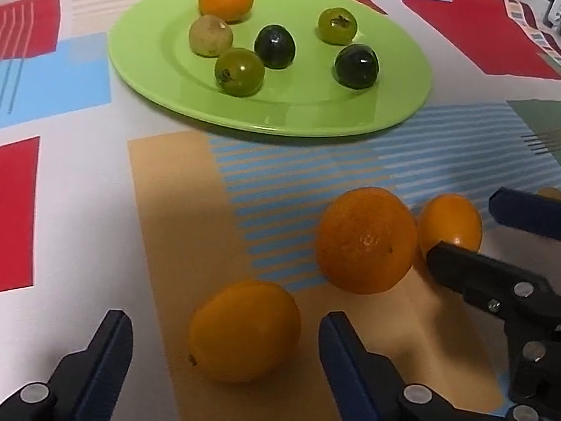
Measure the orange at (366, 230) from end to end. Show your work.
Real span: about 3.9 cm
Edge pixels: (366, 187), (366, 294)
Span in the image = 294 - 187 = 107 px
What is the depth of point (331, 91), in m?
0.222
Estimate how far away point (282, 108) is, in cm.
20.0
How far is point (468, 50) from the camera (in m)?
0.299
